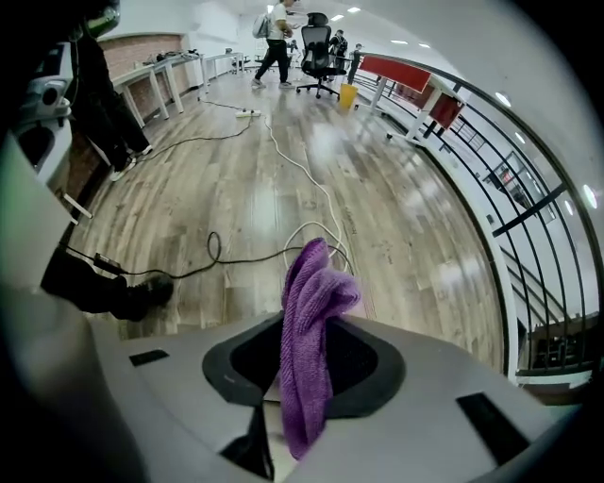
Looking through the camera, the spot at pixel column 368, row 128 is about 116.7 centimeters away.
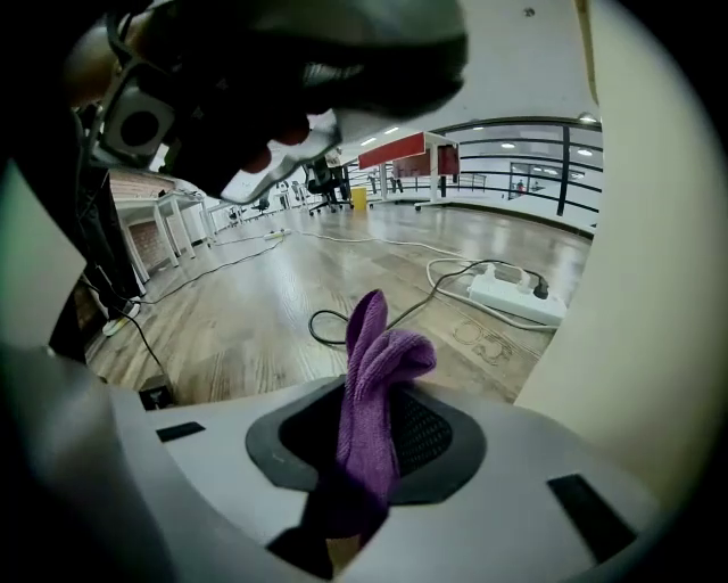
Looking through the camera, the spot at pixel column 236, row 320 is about 37.8 centimeters away.
